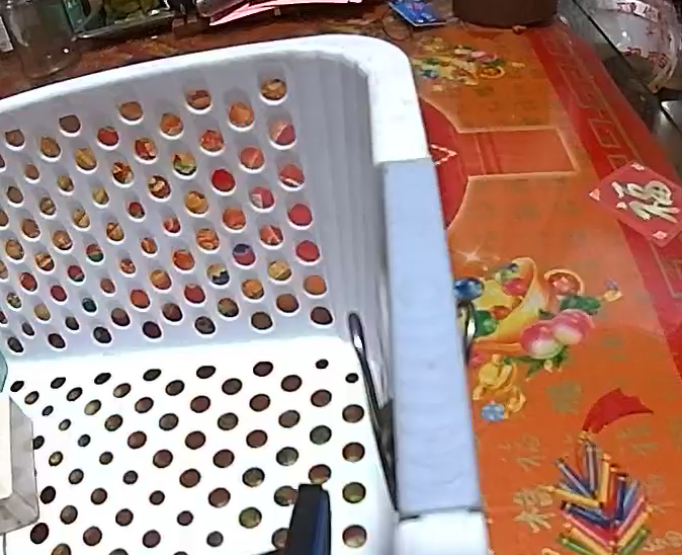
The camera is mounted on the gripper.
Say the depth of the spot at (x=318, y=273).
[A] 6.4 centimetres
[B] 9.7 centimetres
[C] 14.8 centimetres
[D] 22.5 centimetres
[D] 22.5 centimetres
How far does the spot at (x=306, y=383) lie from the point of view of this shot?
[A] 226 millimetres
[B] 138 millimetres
[A] 226 millimetres
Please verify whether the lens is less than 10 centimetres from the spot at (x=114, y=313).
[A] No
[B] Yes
[A] No
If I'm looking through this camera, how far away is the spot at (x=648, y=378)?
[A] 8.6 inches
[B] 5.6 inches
[A] 8.6 inches
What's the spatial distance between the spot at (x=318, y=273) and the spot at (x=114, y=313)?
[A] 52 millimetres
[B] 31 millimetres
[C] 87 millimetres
[C] 87 millimetres
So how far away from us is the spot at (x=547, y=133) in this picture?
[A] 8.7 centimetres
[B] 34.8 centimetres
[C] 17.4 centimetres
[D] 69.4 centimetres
[B] 34.8 centimetres
